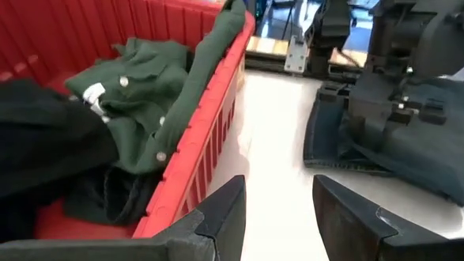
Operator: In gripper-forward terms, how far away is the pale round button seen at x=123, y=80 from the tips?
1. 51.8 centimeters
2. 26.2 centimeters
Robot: 2
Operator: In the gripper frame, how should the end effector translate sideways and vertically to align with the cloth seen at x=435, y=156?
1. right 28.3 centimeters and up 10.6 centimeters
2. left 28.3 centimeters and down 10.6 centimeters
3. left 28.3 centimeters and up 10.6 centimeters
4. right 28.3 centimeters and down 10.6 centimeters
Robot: 4
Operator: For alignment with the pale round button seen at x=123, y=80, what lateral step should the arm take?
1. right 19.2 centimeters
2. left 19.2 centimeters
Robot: 2
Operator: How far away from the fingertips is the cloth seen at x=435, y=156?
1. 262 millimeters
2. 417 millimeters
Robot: 2
